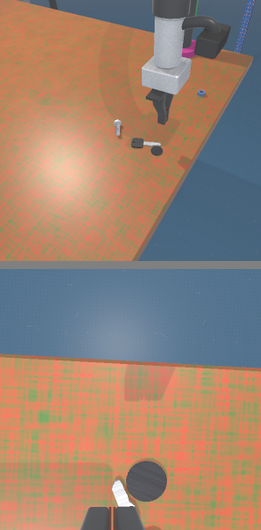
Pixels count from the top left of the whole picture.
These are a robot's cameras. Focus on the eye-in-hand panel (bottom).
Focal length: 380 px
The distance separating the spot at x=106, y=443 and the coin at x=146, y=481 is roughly 3 centimetres.
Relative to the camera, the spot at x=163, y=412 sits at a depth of 21 centimetres.
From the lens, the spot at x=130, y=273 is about 94 centimetres away.
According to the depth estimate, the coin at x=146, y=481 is 21 centimetres from the camera.
